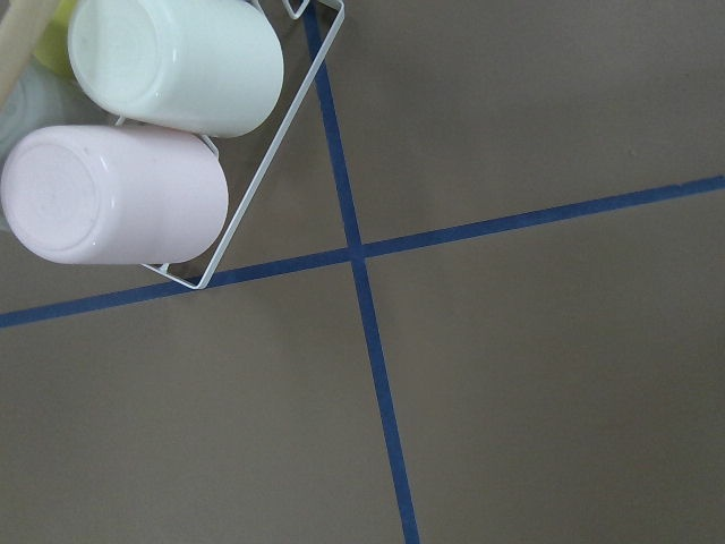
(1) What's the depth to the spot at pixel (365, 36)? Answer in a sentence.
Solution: The camera is separated from the spot at pixel (365, 36) by 0.382 m.
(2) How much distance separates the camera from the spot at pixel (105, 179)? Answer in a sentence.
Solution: Looking through the camera, the spot at pixel (105, 179) is about 0.214 m away.
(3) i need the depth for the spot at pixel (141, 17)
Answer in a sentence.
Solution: The camera sees the spot at pixel (141, 17) at a depth of 0.218 m.
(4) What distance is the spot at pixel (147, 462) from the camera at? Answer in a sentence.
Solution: The depth of the spot at pixel (147, 462) is 0.369 m.
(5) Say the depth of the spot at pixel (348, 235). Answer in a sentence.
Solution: The distance from the camera to the spot at pixel (348, 235) is 0.375 m.
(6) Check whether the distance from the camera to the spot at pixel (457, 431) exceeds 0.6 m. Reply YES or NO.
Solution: NO
